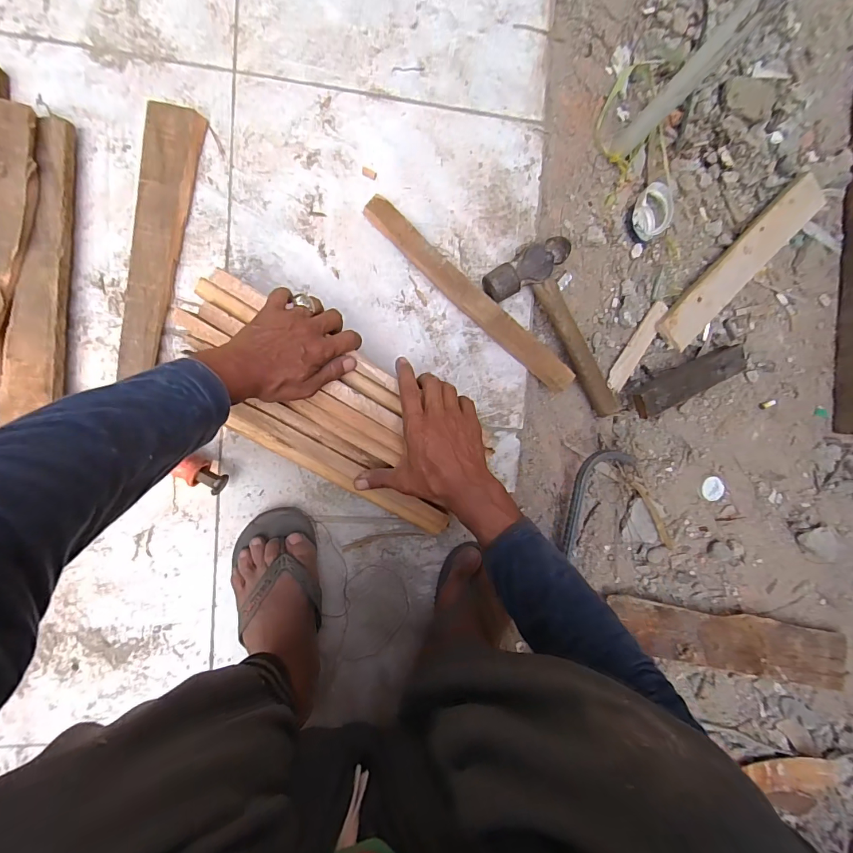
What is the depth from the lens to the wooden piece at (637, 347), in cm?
62.2
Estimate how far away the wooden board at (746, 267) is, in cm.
63.6
